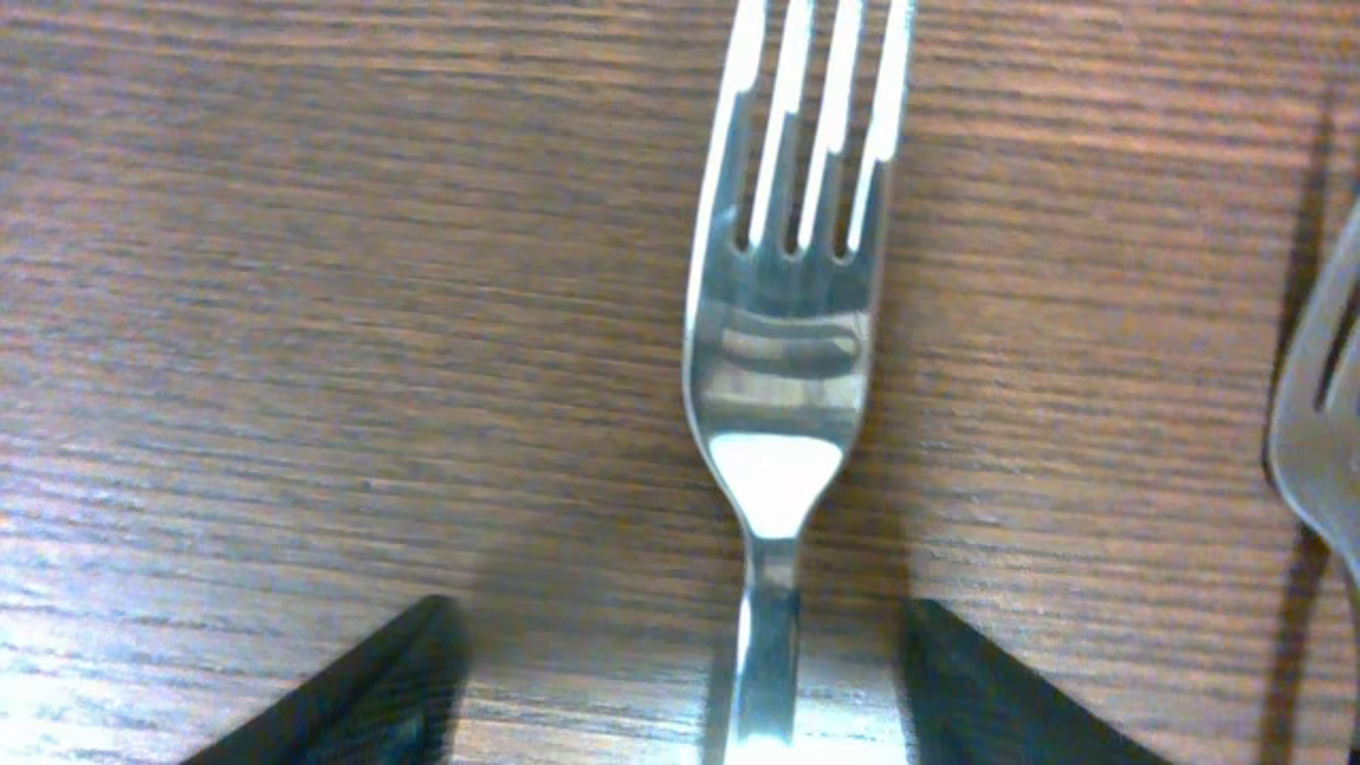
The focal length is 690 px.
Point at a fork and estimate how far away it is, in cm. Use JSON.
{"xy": [780, 307], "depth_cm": 9.5}
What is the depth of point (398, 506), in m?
0.100
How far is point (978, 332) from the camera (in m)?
0.099
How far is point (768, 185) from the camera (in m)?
0.097
